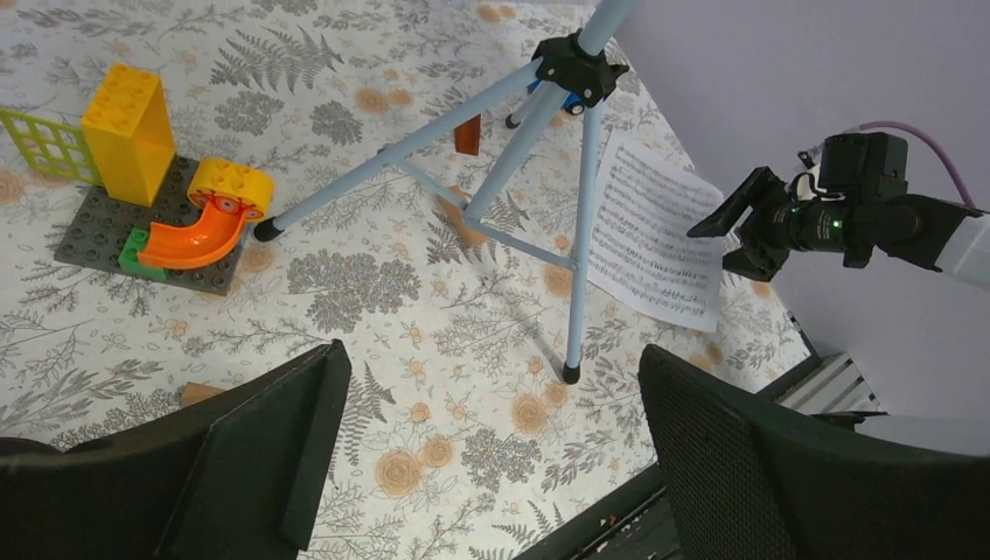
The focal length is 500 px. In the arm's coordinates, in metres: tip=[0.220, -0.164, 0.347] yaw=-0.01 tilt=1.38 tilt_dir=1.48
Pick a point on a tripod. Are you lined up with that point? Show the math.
Tripod: at (572, 70)
Spot straight below the gripper: (332, 476)
Offset right in the image ≈ 0.091 m
Offset up in the image ≈ 0.247 m
Image right, in the arm's axes = (cos(yaw), sin(yaw)) = (cos(-0.01), sin(-0.01)) = (1.000, -0.010)
Image up, in the arm's axes = (-sin(yaw), cos(yaw)) = (0.010, 1.000)
Move = offset right * image right + offset up * image up = 0.091 * (1.000, -0.010) + 0.247 * (0.010, 1.000) = (0.093, 0.246) m
New position = tip + move = (0.220, -0.164) + (0.093, 0.246) = (0.313, 0.082) m
Length of the move = sqrt(0.093^2 + 0.246^2) = 0.263 m
Lined up (within 0.02 m)? 0.263 >= 0.02, so no
